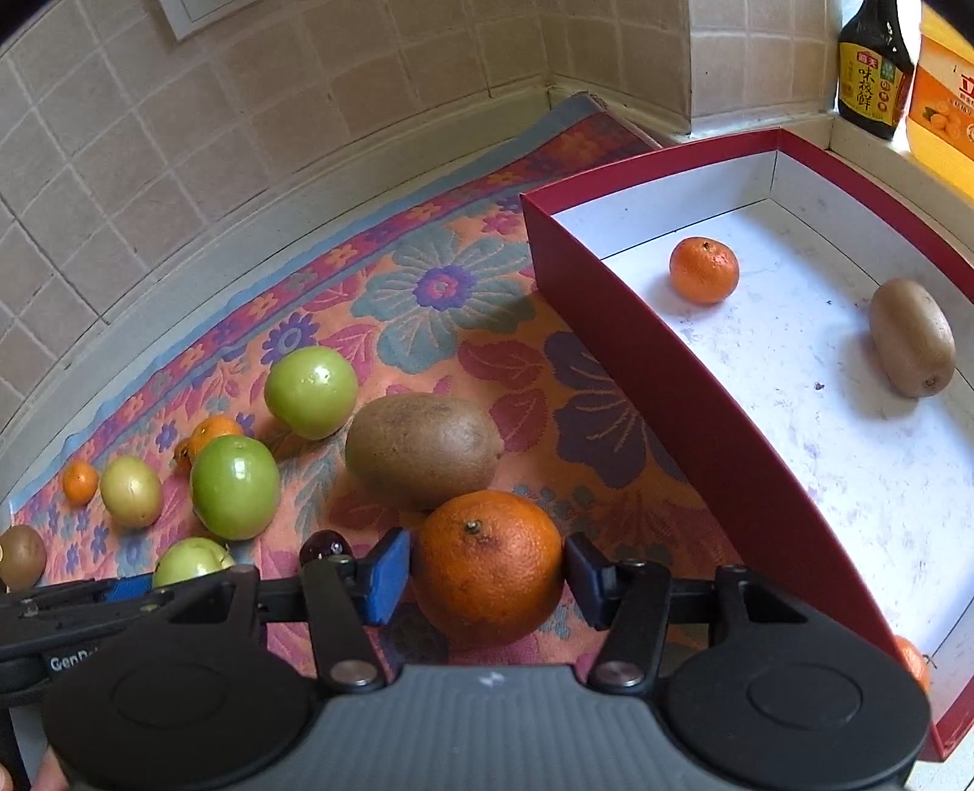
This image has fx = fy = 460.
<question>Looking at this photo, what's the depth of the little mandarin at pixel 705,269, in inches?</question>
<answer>8.4in</answer>
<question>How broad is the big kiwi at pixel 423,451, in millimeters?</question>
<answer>66mm</answer>
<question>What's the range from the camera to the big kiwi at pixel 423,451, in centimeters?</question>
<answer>17.4cm</answer>
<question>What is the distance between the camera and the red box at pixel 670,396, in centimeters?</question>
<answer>17.2cm</answer>
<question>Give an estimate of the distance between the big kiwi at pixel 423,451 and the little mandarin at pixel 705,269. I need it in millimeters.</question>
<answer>174mm</answer>
